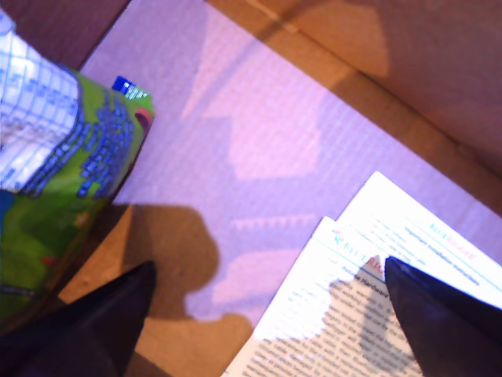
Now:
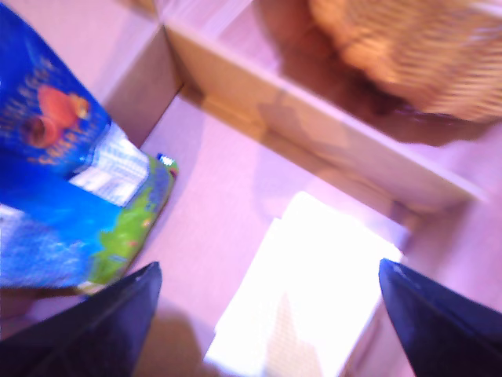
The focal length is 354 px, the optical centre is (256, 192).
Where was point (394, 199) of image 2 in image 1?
out of view
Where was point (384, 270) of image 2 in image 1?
on the gripper
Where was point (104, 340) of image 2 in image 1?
on the gripper
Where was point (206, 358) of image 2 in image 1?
out of view
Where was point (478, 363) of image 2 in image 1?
on the gripper
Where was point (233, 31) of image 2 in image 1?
out of view
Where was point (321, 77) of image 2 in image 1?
out of view
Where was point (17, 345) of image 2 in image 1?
on the gripper
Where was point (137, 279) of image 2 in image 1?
on the gripper
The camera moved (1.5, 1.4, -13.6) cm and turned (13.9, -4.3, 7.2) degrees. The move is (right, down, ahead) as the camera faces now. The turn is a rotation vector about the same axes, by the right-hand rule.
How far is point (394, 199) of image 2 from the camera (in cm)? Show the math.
Same point in image 1: out of view, so can't triangulate
Estimated depth ≈ 26.2 cm
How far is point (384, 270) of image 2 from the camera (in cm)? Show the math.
Same point in image 1: it moves with the camera, so can't triangulate
Estimated depth ≈ 12.6 cm
